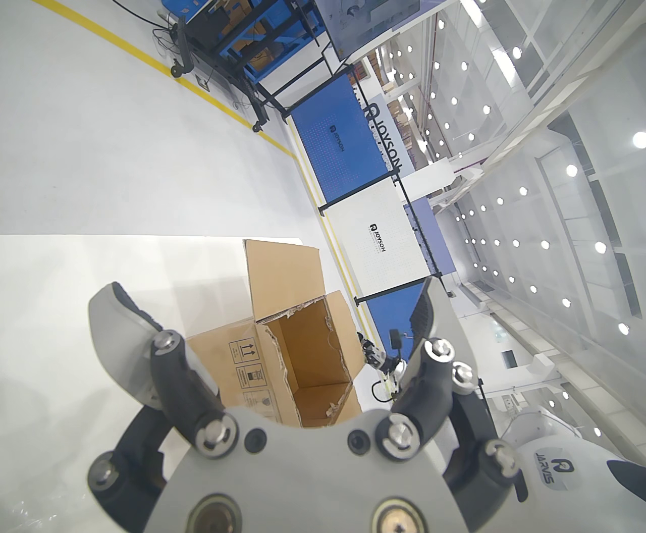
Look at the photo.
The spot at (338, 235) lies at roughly 3.36 metres from the camera.
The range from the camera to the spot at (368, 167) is 3.08 metres.
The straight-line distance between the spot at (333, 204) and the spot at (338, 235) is 0.44 metres.
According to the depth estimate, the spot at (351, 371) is 0.62 metres from the camera.
